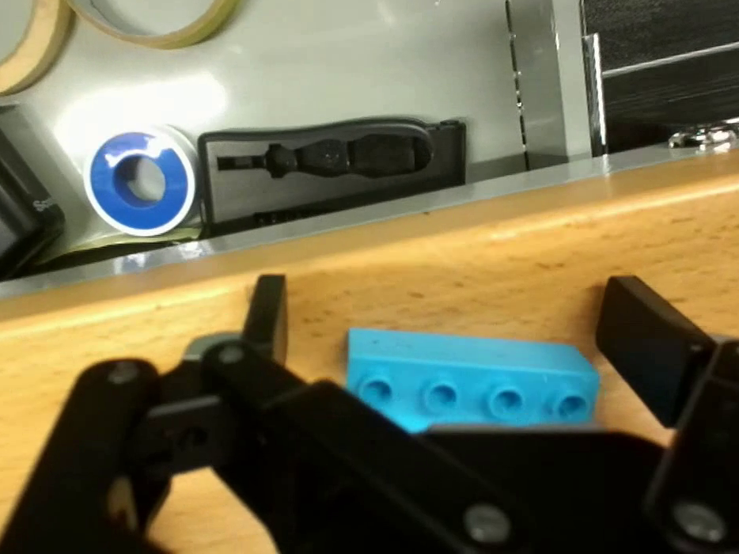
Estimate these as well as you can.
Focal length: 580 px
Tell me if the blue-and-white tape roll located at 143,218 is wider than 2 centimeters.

Yes.

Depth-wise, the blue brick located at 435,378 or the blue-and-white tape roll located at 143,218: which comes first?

The blue brick.

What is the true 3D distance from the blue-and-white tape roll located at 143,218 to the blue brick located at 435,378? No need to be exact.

21 centimeters.

